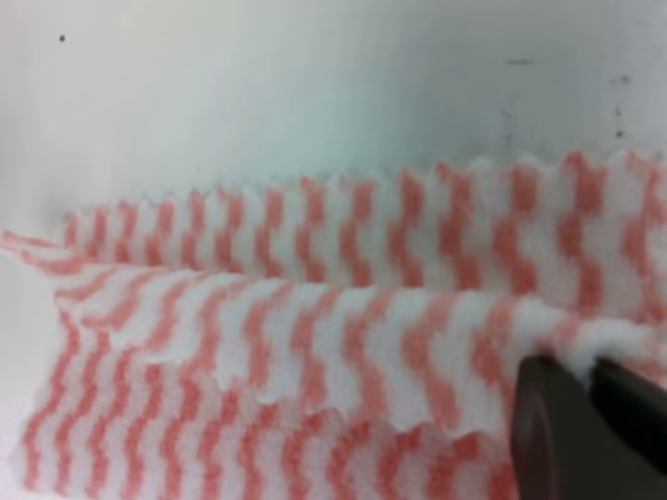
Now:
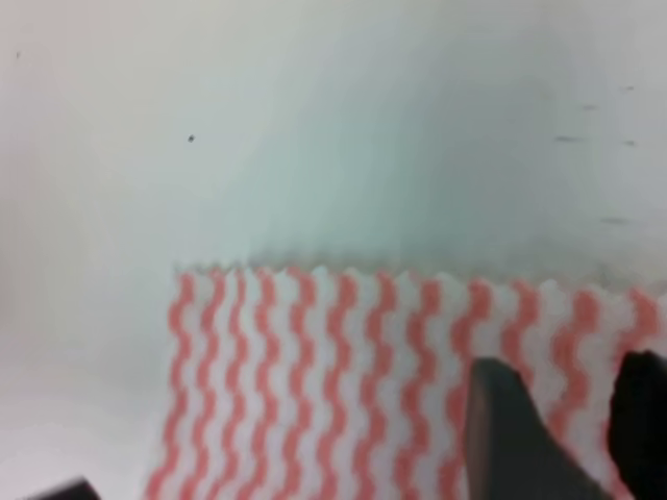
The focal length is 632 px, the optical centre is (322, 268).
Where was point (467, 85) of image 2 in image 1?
out of view
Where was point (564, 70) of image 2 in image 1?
out of view
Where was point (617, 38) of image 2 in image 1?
out of view
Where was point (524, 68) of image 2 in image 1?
out of view
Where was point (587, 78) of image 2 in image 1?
out of view
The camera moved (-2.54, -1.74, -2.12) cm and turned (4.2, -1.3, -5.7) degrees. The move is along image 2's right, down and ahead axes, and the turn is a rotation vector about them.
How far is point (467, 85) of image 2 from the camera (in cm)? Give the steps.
Match in image 1: out of view, so can't triangulate
Estimated depth ~ 20.6 cm
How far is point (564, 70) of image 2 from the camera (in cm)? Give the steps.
Match in image 1: out of view, so can't triangulate
Estimated depth ~ 19.2 cm
